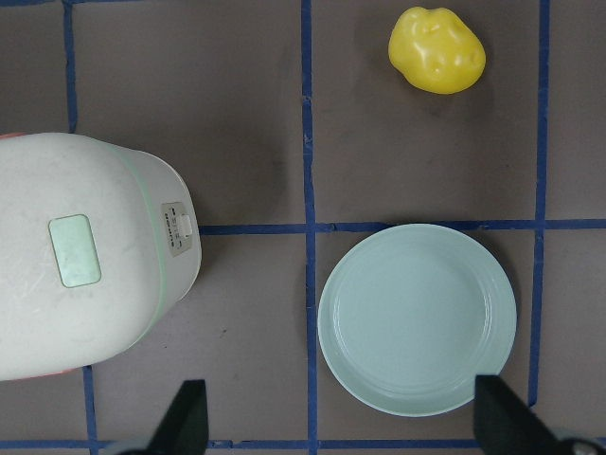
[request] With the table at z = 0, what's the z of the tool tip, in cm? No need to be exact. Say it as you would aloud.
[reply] Thirty-one centimetres
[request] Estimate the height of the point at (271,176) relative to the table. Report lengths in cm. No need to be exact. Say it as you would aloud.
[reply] Zero centimetres
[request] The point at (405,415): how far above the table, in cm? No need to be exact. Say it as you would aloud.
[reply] Two centimetres
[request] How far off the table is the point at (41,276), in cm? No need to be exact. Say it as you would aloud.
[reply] Nineteen centimetres
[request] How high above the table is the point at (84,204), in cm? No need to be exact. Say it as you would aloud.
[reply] Eighteen centimetres
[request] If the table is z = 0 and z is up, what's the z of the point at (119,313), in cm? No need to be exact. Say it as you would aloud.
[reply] Eighteen centimetres
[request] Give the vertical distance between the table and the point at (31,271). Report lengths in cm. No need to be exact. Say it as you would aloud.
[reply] Nineteen centimetres
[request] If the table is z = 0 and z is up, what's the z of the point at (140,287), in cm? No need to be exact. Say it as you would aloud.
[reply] Seventeen centimetres
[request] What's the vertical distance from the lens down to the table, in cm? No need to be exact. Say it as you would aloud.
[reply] Forty-six centimetres
